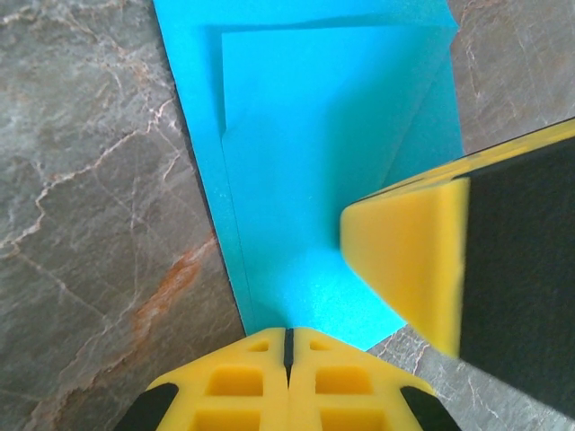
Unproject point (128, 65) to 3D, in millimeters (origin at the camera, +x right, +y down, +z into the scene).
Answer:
(-32, -31, 72)

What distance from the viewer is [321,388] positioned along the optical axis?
0.07 m

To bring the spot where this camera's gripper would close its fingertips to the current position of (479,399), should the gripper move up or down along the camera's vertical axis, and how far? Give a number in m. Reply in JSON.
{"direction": "down", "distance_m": 0.040}

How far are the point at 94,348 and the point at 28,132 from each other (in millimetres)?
45

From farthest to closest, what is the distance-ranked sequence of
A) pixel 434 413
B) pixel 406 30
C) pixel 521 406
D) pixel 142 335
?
pixel 521 406 → pixel 406 30 → pixel 142 335 → pixel 434 413

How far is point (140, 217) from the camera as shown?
0.248 feet

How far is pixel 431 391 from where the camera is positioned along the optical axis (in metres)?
0.06

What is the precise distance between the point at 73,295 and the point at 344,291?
0.07 meters

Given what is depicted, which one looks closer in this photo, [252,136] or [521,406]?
[252,136]

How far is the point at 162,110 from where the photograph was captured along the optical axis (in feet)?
0.25

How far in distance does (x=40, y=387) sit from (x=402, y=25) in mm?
127

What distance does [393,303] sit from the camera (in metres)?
0.08

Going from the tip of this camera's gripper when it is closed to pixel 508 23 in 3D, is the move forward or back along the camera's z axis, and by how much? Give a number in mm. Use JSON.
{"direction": "forward", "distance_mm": 38}

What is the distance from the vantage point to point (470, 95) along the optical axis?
0.12m

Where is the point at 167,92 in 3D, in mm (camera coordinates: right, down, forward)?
(-25, -27, 76)

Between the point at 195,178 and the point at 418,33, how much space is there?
82mm

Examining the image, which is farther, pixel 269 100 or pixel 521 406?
pixel 521 406

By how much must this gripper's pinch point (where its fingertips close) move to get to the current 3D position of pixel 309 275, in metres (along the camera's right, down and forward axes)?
(0.006, -0.019, 0.002)

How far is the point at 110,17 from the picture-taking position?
70mm

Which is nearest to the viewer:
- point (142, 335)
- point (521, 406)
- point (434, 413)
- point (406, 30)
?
point (434, 413)

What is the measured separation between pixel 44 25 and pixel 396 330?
121 millimetres

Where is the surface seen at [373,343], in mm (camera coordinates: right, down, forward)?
(28, 40, 110)

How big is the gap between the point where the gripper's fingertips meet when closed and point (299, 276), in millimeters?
19

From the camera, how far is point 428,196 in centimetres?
6.6

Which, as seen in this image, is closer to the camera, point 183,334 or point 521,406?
point 183,334

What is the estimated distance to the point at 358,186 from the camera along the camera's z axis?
10.1cm
